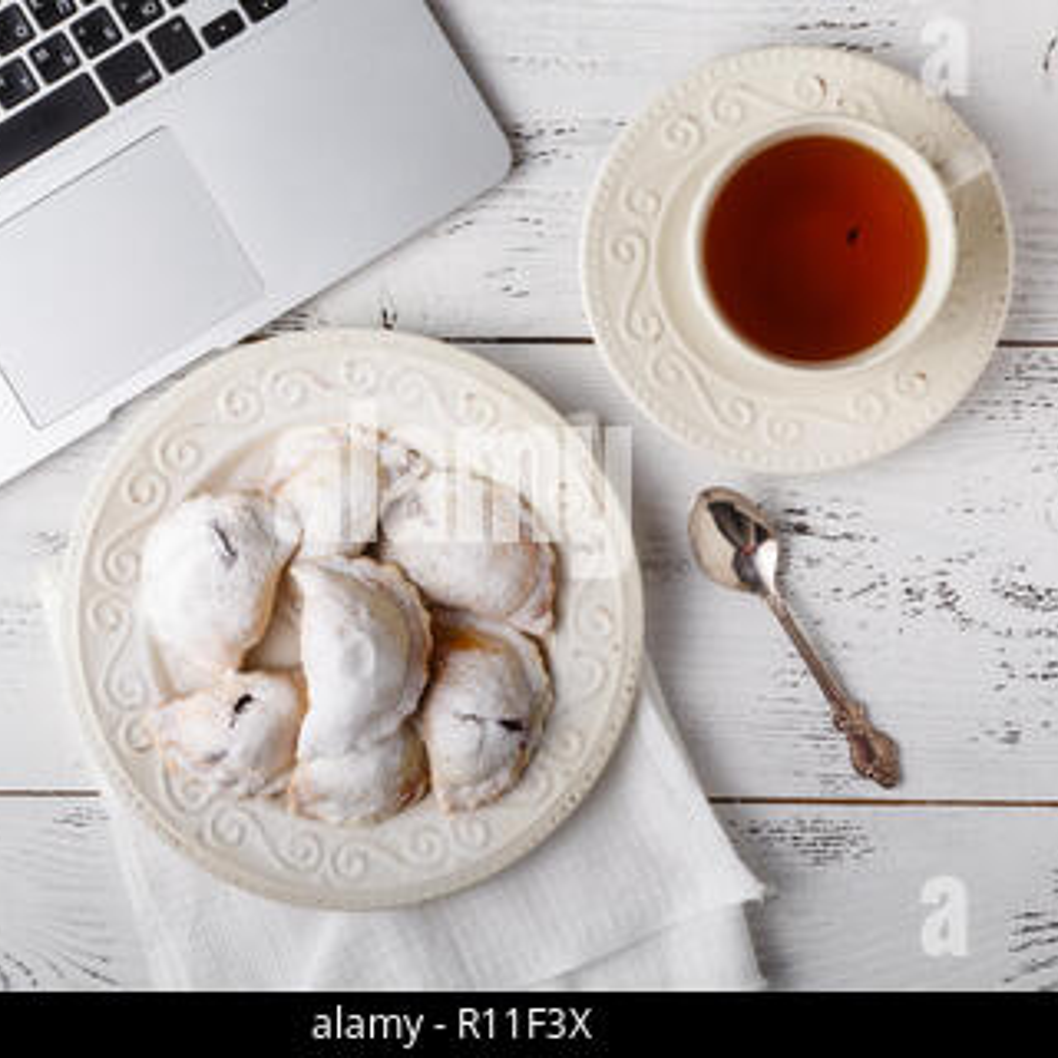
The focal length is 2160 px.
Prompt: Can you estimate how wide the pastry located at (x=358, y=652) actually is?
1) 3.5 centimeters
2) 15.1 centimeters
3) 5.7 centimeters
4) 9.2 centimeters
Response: 3

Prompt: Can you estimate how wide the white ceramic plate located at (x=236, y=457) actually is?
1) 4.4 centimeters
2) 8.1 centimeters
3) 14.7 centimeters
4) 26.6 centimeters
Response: 4

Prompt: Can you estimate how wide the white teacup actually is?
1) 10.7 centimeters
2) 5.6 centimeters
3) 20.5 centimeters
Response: 1

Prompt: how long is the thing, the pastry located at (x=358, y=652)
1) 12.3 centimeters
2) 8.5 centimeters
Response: 2

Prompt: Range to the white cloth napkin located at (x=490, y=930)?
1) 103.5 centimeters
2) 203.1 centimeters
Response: 1

